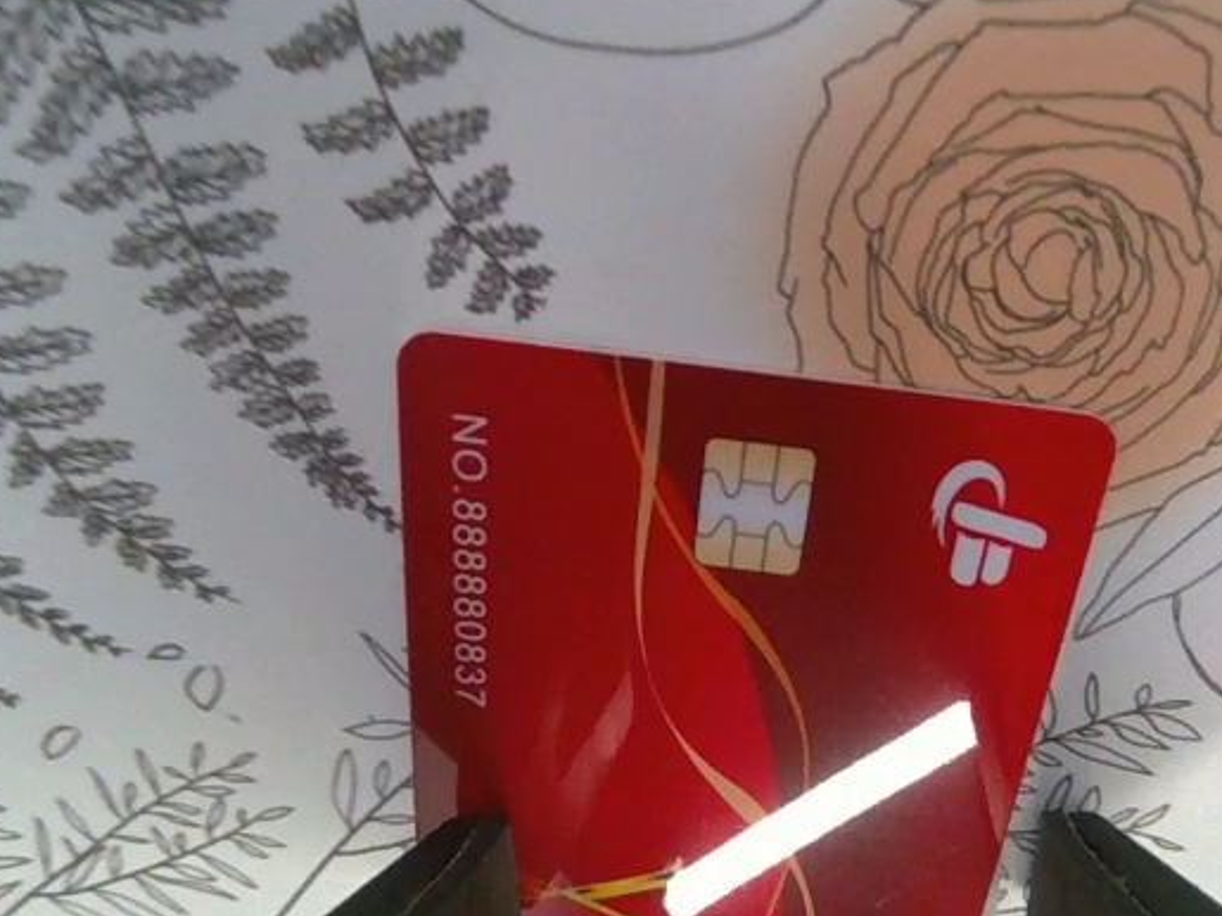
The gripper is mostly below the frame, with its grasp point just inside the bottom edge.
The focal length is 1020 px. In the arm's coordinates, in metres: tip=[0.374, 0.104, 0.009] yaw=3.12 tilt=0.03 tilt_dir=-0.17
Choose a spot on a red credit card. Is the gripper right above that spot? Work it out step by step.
Red credit card: pixel (743, 565)
Spot straight below the gripper: (786, 868)
Error right in the picture ~ -0.003 m
Error up in the picture ~ 0.032 m
Picture right, in the arm's axes = (cos(yaw), sin(yaw)) = (cos(3.12), sin(3.12)) = (-1.000, 0.022)
Picture up, in the arm's axes = (-sin(yaw), cos(yaw)) = (-0.022, -1.000)
Move = error right * picture right + error up * picture up = -0.003 * (-1.000, 0.022) + 0.032 * (-0.022, -1.000) = (0.002, -0.032) m
New position = tip + move = (0.374, 0.104) + (0.002, -0.032) = (0.376, 0.072) m
Length of the move = sqrt(0.002**2 + (-0.032)**2) = 0.032 m
Lined up (within 0.02 m)? 0.032 >= 0.02, so no
